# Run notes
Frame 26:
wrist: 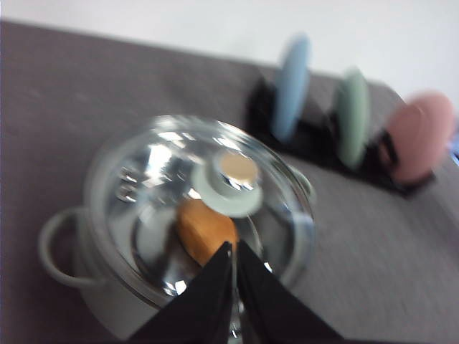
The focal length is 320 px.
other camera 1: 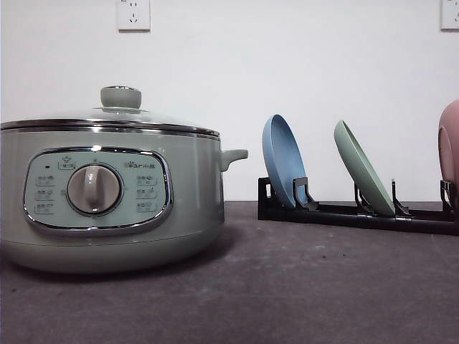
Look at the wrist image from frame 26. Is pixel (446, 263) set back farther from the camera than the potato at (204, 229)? yes
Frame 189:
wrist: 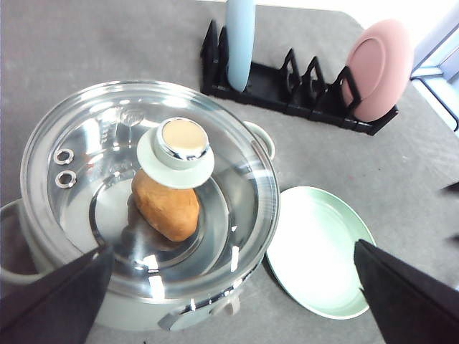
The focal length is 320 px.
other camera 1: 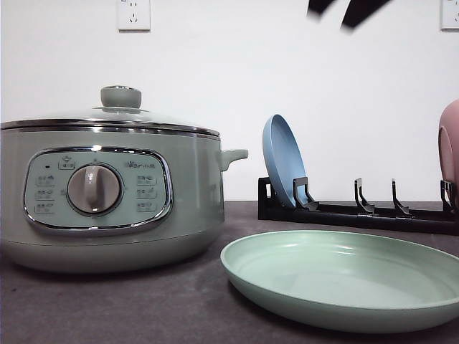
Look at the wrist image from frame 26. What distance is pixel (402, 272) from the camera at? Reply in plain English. Somewhere near 58.0 centimetres.
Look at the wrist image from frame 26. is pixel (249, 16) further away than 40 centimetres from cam yes
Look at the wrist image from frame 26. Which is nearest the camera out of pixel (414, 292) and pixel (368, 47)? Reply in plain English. Pixel (414, 292).
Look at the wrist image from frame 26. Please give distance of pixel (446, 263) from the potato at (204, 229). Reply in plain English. Around 54.3 centimetres, point to point.
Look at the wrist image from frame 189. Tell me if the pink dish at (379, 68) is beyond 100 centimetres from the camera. no
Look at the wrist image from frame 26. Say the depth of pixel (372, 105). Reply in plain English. The depth is 96.3 centimetres.
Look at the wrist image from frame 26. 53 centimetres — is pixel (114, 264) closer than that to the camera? yes
